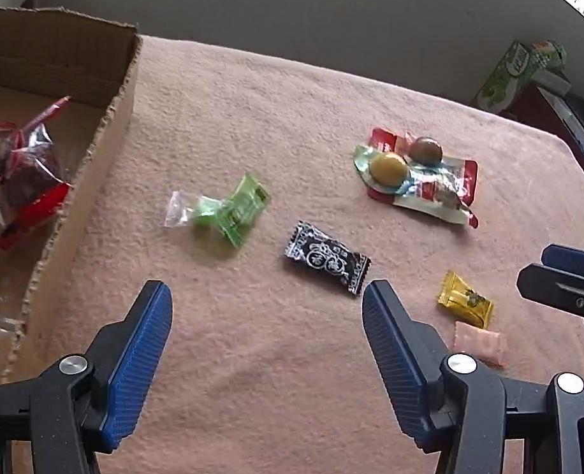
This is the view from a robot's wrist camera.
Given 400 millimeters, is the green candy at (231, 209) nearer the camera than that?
Yes.
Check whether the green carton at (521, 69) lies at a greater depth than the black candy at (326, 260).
Yes.
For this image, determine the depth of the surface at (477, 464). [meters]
0.053 meters.
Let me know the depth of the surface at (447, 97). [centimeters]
98.1 centimeters.
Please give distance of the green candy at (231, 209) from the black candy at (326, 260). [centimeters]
6.1 centimeters.
